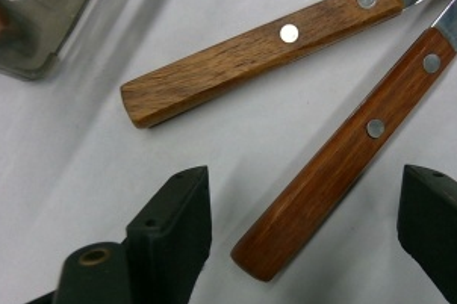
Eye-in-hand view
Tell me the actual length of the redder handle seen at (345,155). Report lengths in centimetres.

10

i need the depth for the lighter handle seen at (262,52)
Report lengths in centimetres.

11

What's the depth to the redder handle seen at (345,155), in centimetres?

11

